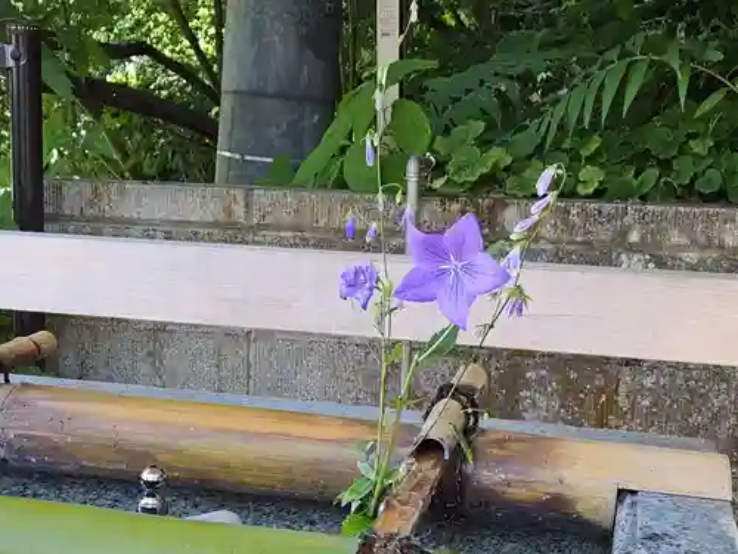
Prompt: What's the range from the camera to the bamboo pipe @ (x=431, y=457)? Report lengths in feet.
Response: 3.9 feet

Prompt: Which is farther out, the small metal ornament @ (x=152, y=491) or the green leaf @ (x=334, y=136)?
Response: the green leaf

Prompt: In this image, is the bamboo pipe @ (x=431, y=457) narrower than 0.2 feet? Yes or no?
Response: yes

